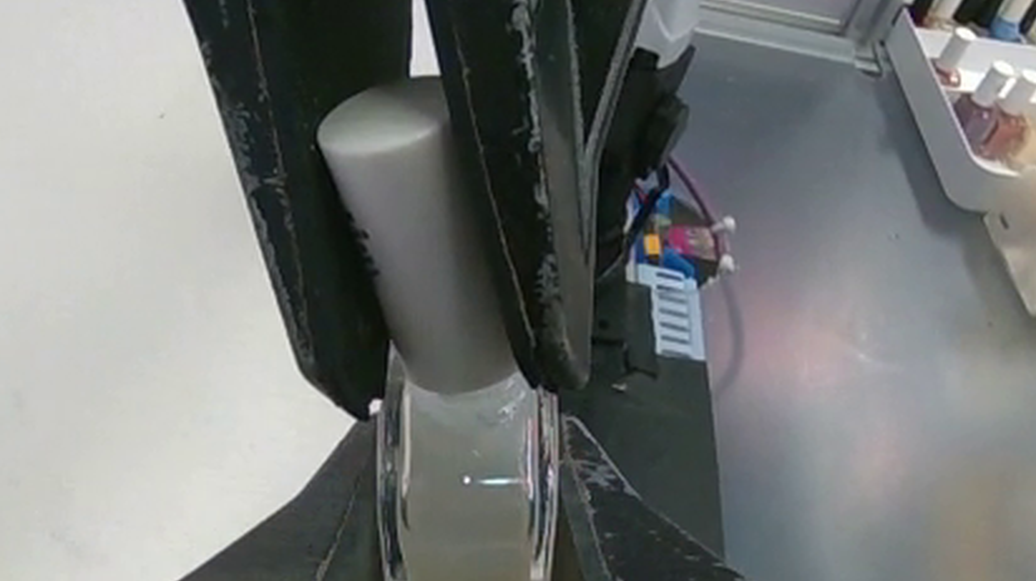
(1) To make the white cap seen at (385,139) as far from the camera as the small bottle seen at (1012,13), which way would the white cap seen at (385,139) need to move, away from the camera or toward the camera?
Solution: Away from the camera.
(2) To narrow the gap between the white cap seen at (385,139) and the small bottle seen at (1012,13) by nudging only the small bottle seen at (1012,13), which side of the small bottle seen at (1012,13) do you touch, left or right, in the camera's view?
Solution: Right.
